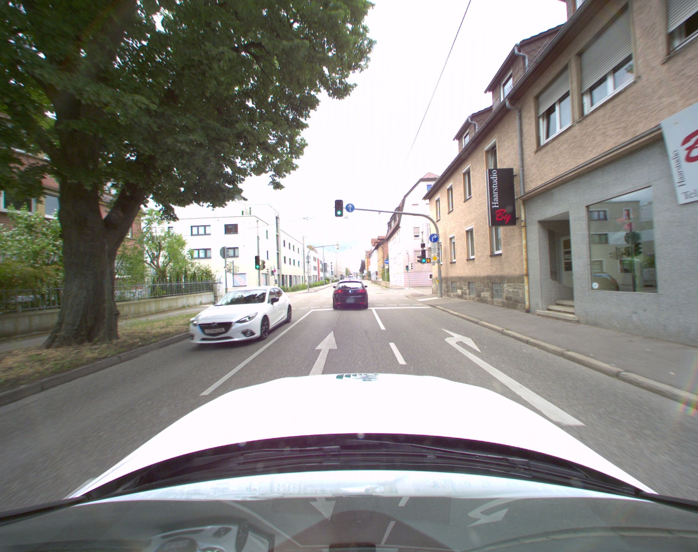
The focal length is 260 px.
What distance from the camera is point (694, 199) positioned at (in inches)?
174

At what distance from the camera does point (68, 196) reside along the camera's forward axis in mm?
5746

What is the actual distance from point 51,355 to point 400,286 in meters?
31.0

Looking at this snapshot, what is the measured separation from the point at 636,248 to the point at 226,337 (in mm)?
9702

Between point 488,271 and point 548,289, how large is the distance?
10.7ft

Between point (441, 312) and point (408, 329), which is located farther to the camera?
point (441, 312)

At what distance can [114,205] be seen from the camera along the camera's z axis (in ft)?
21.8

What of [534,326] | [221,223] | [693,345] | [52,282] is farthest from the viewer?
[221,223]

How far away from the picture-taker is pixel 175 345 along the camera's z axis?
6.99 meters

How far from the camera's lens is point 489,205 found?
922cm

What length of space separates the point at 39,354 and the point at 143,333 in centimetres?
216

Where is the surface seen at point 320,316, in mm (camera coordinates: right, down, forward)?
(-1343, 1678, 10569)

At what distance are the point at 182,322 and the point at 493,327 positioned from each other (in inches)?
390

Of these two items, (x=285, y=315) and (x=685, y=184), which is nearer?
(x=685, y=184)

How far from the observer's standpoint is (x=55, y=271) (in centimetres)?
872

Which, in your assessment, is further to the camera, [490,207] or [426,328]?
[490,207]

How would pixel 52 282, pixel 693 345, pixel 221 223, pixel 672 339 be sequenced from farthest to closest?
1. pixel 221 223
2. pixel 52 282
3. pixel 672 339
4. pixel 693 345

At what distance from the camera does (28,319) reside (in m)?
8.15

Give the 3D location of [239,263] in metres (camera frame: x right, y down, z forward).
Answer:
(-13.98, -1.35, 31.97)

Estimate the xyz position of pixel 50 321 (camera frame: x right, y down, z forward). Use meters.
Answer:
(-10.11, 1.55, 8.71)

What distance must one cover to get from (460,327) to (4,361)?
994 centimetres

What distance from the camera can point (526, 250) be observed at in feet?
28.7

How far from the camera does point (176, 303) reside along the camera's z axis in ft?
48.6
